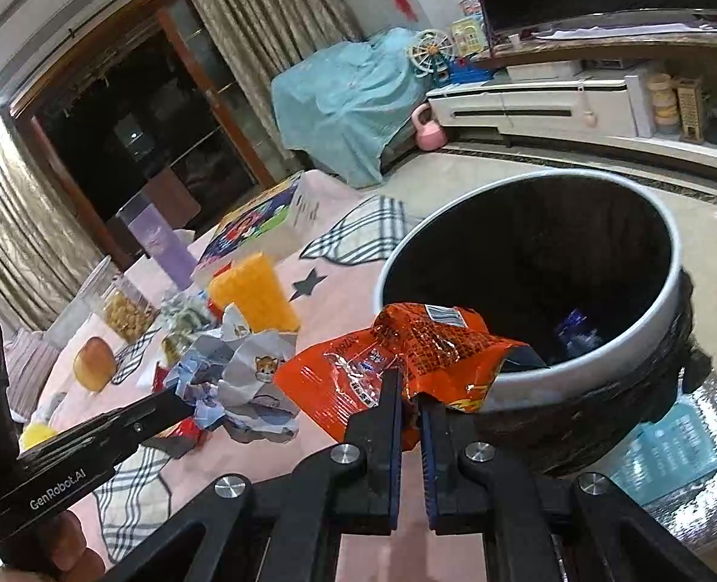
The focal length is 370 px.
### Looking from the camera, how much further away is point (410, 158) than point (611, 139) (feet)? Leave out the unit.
3.4

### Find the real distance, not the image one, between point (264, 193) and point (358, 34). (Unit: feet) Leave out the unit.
8.4

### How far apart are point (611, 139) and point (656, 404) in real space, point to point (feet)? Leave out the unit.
3.9

